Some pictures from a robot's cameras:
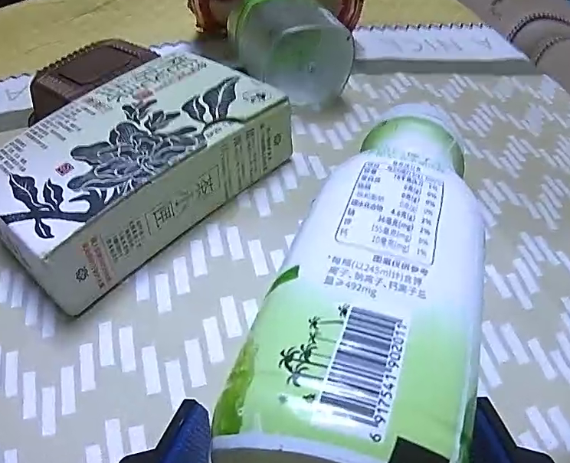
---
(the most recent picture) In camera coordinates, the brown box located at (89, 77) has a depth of 20.1 cm.
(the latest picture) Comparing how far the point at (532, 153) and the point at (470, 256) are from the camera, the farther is the point at (532, 153).
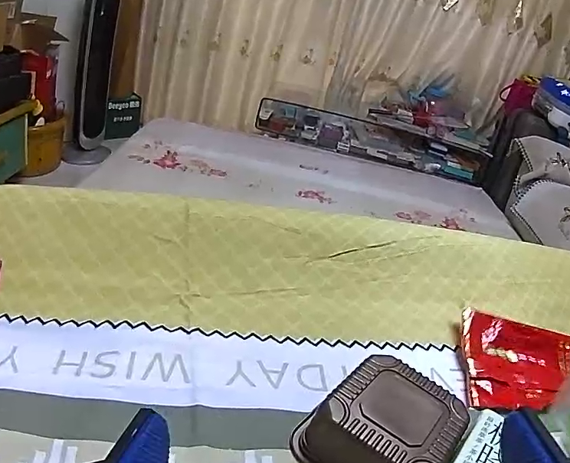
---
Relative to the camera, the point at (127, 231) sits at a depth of 29.0 cm.
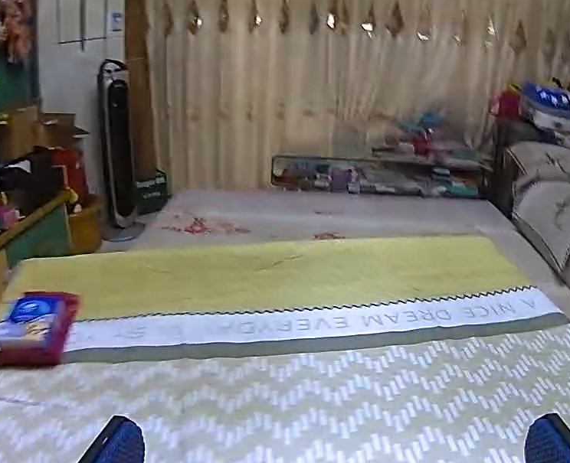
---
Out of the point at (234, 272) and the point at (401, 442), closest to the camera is the point at (401, 442).
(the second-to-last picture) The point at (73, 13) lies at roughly 199.0 cm from the camera.
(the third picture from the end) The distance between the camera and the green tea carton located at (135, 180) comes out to 14.3 cm.
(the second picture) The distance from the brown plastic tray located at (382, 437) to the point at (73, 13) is 242.8 cm.
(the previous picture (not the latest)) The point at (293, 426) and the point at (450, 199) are 212.5 cm apart.
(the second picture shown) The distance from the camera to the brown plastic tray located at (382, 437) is 17.3 cm.
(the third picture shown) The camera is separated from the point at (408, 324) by 44.4 cm.
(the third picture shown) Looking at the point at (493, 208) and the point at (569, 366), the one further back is the point at (493, 208).
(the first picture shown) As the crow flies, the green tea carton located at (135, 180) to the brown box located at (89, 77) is 9.4 cm.
